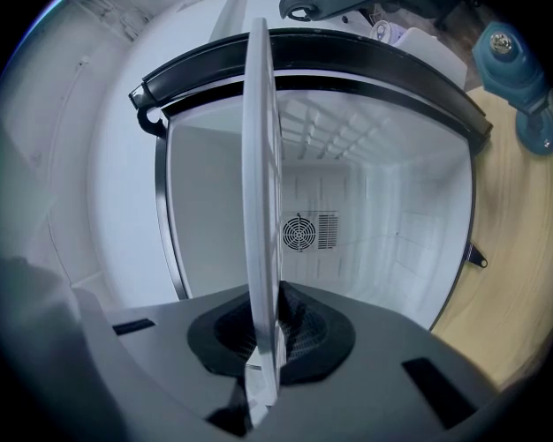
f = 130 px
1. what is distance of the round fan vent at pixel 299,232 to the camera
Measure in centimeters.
32.5 cm
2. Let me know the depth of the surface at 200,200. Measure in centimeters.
15.3 cm
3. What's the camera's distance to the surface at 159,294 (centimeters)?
49.2 cm
